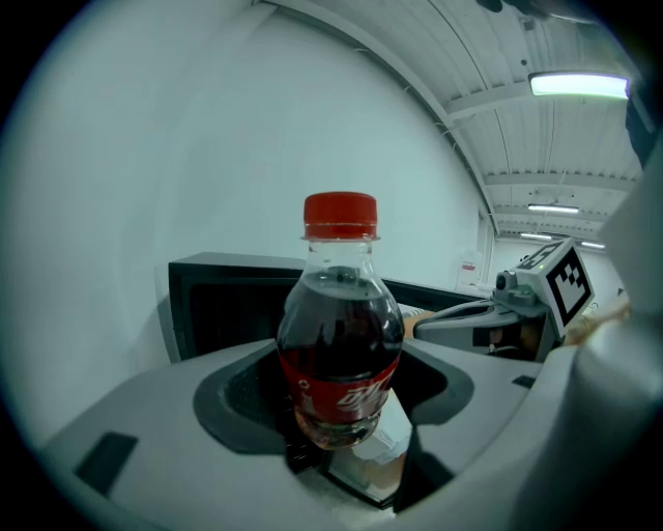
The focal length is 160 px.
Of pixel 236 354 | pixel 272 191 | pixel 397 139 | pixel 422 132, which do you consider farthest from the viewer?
pixel 422 132

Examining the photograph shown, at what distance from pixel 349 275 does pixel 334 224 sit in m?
0.03

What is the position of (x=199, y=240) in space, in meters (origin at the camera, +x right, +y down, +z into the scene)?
(-0.468, -0.085, 0.445)

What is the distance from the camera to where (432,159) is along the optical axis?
125.0 centimetres

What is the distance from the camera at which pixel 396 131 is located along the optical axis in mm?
930

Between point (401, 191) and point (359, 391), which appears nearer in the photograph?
point (359, 391)

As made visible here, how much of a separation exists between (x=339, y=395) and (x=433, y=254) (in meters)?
1.63

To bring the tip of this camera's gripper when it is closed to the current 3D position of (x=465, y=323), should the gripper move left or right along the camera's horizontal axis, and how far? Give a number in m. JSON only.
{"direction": "right", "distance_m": 0.118}

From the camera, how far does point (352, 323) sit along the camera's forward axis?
0.09m

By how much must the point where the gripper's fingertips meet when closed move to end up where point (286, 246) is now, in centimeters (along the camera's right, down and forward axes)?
(-20.5, -12.9, 52.6)

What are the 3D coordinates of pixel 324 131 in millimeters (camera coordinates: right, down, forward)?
(-44, -672, 648)

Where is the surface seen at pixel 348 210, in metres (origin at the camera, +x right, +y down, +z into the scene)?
(0.008, -0.031, 0.085)

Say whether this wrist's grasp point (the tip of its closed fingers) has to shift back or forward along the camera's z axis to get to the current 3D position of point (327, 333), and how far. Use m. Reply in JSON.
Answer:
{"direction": "back", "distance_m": 0.024}

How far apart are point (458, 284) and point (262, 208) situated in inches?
100.63

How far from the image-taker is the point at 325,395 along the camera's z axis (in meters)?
0.09

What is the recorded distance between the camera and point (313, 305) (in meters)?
0.09

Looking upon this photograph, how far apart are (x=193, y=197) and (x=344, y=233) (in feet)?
2.06

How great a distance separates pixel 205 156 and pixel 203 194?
0.491ft

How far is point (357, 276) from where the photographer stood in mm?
94

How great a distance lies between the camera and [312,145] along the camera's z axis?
2.064 feet

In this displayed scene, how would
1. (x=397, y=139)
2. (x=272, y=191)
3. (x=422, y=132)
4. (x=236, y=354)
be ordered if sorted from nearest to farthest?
(x=236, y=354), (x=272, y=191), (x=397, y=139), (x=422, y=132)

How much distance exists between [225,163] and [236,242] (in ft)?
1.00

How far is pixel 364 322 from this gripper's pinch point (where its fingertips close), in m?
0.03

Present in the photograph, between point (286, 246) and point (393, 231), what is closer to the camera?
point (286, 246)

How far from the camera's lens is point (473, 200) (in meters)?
2.24

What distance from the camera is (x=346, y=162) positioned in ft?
2.43

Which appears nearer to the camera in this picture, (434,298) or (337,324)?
(337,324)
